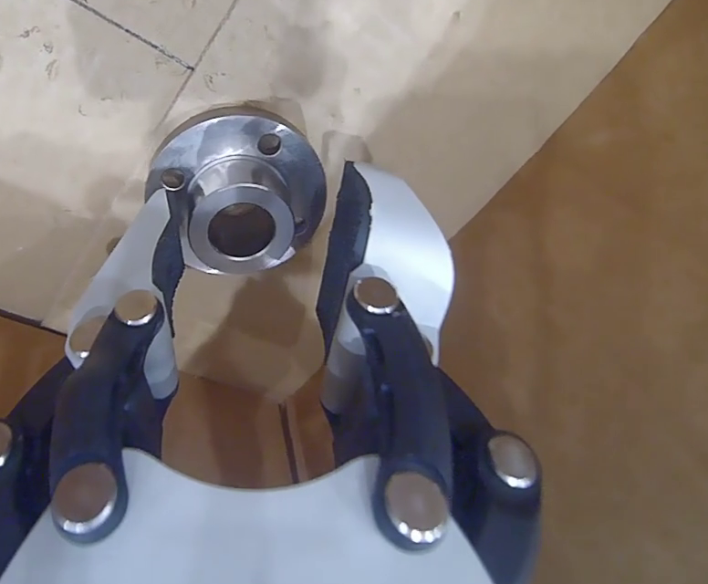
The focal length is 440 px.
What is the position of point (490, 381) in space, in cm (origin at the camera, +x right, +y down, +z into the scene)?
(3.7, 2.5, 14.1)

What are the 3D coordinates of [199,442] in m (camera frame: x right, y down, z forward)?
(-0.058, 0.056, 0.166)

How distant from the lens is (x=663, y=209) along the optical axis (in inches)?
4.76

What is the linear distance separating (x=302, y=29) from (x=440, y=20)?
3.8 cm

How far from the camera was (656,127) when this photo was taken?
12.6 centimetres

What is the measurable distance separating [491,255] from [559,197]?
0.03 m

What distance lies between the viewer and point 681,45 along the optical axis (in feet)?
0.41

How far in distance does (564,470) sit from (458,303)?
5.5 centimetres

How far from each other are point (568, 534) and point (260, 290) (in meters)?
0.11

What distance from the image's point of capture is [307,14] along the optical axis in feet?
0.33

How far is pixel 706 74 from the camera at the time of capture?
12.0 centimetres

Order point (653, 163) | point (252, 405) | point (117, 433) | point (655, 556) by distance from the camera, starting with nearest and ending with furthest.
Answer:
point (117, 433) < point (655, 556) < point (653, 163) < point (252, 405)

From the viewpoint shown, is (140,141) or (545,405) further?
(545,405)

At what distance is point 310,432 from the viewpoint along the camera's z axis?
190 millimetres

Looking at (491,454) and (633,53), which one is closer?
(491,454)

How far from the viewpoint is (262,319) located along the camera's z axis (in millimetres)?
166

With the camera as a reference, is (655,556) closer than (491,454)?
No

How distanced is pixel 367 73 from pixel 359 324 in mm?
71

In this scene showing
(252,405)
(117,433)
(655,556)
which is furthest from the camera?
(252,405)

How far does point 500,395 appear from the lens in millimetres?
138

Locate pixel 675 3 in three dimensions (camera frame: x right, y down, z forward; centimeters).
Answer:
(9.6, -8.3, 12.8)

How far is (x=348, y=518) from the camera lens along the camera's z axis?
0.211ft

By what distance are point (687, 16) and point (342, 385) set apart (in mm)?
143
